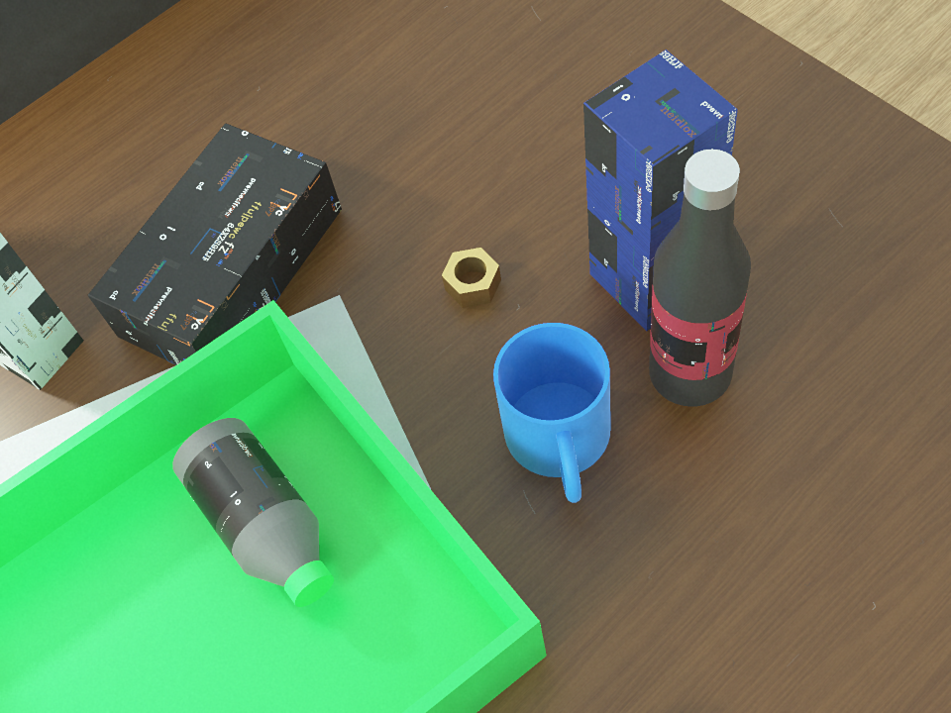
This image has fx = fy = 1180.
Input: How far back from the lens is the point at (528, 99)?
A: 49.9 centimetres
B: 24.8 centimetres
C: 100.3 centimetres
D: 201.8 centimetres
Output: C
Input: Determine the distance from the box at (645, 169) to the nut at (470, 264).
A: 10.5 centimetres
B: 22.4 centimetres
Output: B
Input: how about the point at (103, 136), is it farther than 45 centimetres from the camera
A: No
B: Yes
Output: B
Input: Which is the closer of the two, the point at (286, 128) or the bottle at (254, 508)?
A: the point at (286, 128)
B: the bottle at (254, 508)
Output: B
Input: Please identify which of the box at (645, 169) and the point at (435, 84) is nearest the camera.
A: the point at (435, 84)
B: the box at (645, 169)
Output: B
